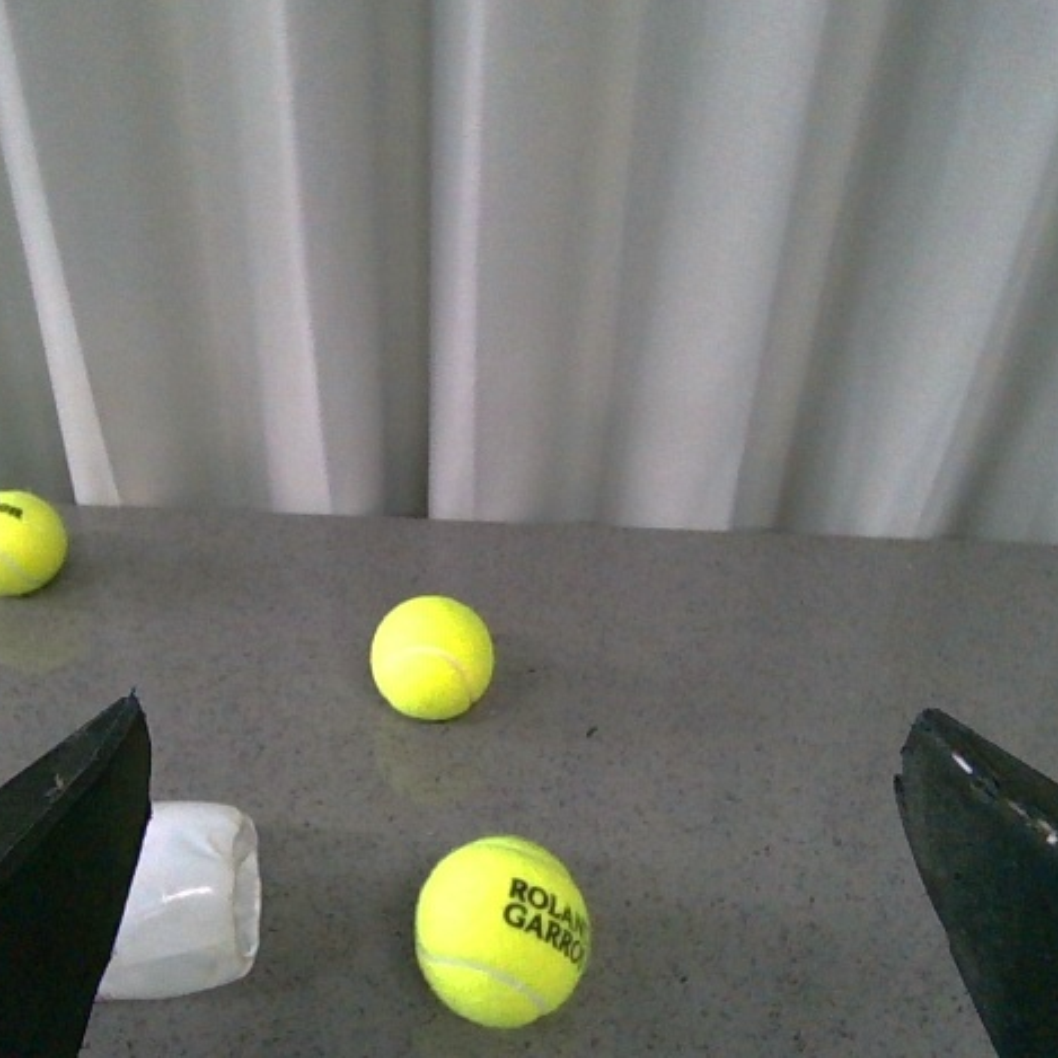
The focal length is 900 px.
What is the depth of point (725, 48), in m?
0.524
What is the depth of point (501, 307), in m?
0.605
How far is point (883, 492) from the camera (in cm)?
67.5
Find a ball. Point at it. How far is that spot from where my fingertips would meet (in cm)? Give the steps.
Where the fingertips would meet: at (506, 728), depth ≈ 10.0 cm
Ball: at (504, 923), depth ≈ 32.6 cm
Forward = object depth - fingertip depth = 32.6 - 10.0 = 22.6 cm
Right of the fingertips ≈ 1.7 cm
Down from the fingertips ≈ 12.2 cm
Straight-line distance = sqrt(forward^2 + right^2 + down^2) = sqrt(22.6^2 + 1.7^2 + 12.2^2) = 25.7 cm
